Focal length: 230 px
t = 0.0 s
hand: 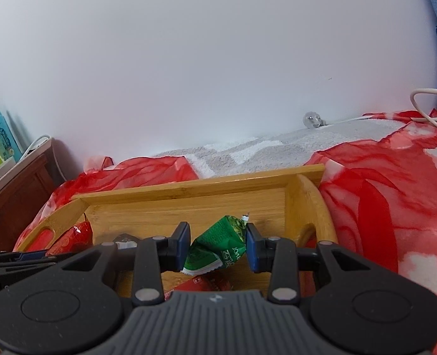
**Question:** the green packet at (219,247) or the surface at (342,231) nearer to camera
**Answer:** the green packet at (219,247)

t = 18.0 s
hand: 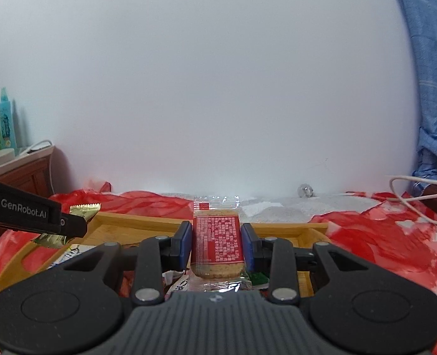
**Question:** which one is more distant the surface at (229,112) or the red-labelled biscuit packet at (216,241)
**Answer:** the surface at (229,112)

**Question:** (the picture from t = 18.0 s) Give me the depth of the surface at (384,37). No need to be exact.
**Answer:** 36 cm

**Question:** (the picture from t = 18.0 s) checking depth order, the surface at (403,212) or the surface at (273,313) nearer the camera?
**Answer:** the surface at (273,313)

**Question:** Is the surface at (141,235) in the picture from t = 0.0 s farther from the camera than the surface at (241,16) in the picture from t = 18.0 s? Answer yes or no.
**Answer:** no

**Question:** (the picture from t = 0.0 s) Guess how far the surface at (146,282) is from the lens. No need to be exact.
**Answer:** 6 cm

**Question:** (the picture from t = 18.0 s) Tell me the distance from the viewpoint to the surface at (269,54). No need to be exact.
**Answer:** 42 cm

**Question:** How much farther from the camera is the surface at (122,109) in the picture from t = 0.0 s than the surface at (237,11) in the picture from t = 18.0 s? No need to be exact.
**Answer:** 7 cm

